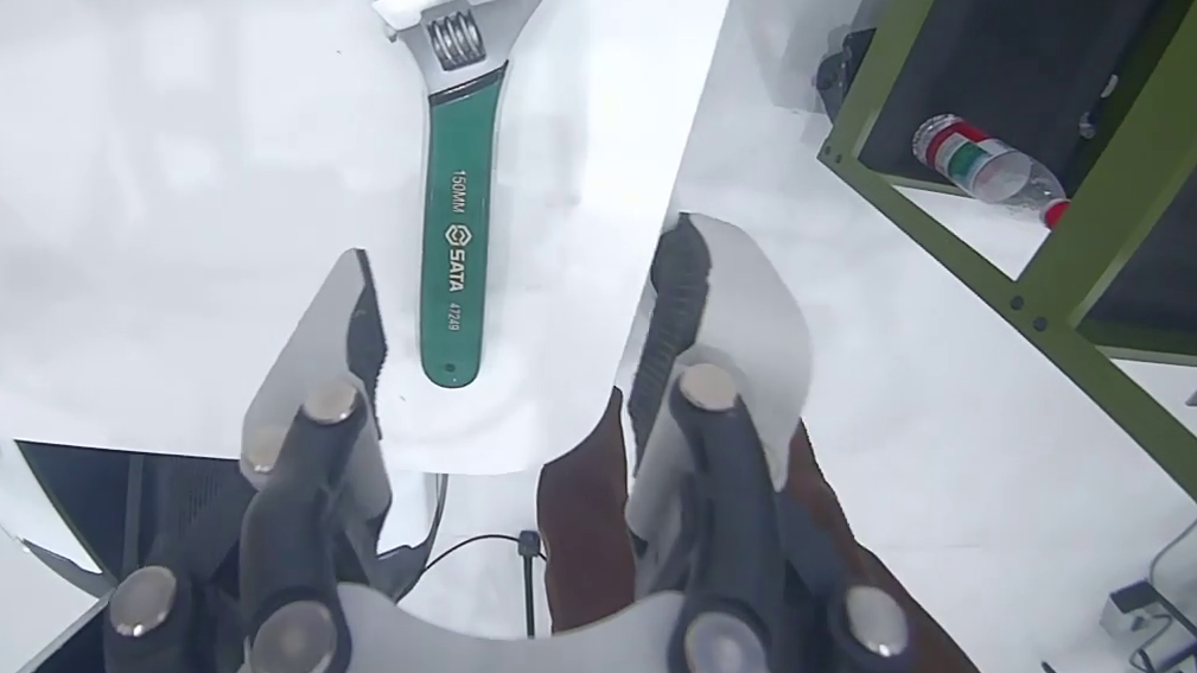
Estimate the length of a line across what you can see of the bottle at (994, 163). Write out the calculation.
True size ~ 6.3 cm
Edges: (976, 197), (1005, 144)
Apparent size = sqrt((1005 - 976)**2 + (197 - 144)**2) = 60 px
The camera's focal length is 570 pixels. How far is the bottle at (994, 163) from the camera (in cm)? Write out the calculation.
Distance = focal length * true size / apparent size = 570 * 6.3 / 60 = 59.9 cm
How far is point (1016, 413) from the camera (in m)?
1.133
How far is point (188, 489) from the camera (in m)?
0.683
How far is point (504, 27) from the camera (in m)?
0.138
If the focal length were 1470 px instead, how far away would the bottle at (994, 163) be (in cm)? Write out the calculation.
Distance = focal length * true size / apparent size = 1470 * 6.3 / 60 = 154.3 cm
